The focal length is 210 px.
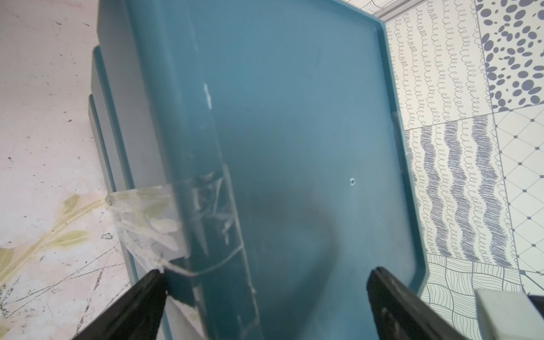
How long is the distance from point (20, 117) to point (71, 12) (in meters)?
0.11

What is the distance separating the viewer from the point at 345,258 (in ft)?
0.37

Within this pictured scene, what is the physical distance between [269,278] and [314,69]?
0.09m

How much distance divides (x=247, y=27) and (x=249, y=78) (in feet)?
0.06

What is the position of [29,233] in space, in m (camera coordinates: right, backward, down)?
(-0.213, -0.186, 0.052)

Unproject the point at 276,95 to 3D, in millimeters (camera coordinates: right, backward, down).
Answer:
(2, -86, -29)

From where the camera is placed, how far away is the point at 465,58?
548mm

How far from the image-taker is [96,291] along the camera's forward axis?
0.21m

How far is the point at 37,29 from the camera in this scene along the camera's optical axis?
19.4 centimetres

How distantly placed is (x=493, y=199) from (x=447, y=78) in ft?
1.02

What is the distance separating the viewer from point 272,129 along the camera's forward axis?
0.275ft

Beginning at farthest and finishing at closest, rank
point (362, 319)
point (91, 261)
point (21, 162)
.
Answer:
point (91, 261) > point (21, 162) > point (362, 319)

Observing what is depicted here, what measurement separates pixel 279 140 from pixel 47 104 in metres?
0.25

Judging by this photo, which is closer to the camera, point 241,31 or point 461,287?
point 241,31

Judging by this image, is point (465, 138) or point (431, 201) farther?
point (431, 201)

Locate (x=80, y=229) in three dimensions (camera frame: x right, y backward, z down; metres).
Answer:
(-0.187, -0.208, 0.054)

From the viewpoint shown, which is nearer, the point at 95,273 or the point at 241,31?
the point at 241,31

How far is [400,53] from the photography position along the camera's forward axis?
2.137 ft

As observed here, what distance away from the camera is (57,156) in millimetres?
200

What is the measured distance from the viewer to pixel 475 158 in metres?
0.56

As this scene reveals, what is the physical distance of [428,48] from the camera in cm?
59.9

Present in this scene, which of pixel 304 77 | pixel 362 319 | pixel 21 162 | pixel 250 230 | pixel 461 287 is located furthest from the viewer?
pixel 461 287

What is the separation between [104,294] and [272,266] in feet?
0.77
